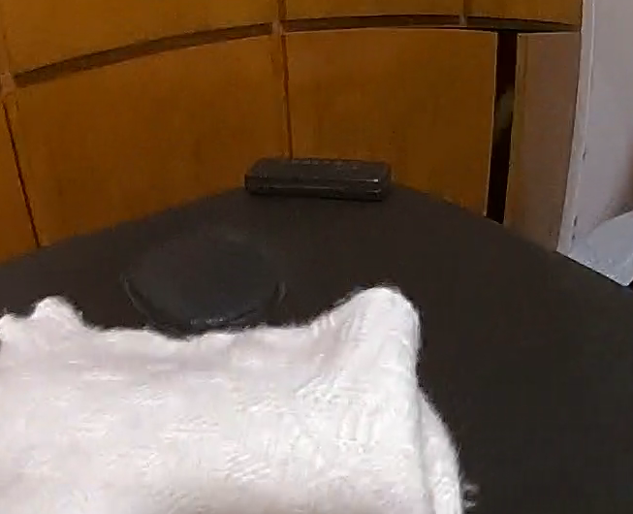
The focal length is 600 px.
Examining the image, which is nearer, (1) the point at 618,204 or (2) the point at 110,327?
(2) the point at 110,327

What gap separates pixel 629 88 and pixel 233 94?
87.1 centimetres

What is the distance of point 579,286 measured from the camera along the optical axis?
42.2 cm

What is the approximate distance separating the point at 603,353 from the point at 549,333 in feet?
0.128

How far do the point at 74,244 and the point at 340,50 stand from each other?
473 mm

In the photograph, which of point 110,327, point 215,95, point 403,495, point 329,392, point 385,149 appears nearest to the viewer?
point 403,495

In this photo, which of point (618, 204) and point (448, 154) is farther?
point (618, 204)

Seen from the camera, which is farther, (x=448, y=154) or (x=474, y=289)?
(x=448, y=154)

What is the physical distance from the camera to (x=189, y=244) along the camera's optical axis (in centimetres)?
51.4

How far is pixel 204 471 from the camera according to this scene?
0.572 ft

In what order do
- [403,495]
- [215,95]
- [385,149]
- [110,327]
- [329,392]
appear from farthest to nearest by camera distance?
[385,149]
[215,95]
[110,327]
[329,392]
[403,495]

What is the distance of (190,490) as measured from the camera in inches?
6.60

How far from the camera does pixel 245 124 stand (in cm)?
78.4

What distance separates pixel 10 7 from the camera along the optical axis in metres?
0.570

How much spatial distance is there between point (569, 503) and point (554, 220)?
1.071 m

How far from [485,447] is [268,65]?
62.4 centimetres

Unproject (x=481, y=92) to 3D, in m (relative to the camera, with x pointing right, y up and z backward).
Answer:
(0.274, 0.289, -0.965)

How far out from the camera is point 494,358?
0.345 m

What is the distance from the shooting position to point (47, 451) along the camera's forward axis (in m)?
0.188

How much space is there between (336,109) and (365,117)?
0.173 ft

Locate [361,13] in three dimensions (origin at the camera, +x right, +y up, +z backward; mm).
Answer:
(64, 360, -819)

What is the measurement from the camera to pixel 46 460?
0.603 feet

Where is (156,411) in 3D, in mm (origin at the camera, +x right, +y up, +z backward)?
(-57, -53, -200)
